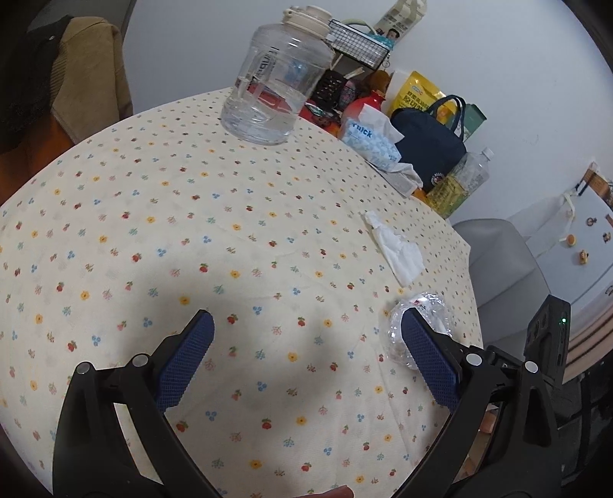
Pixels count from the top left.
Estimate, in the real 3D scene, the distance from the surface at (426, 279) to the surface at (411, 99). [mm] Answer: Roughly 595 millimetres.
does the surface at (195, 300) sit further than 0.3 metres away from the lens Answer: No.
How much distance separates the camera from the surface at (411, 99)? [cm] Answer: Roughly 58.5 centimetres.
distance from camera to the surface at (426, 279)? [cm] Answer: Roughly 32.1 centimetres.
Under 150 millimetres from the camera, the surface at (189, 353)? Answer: Yes.
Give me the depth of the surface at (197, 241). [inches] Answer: Roughly 7.2 inches.
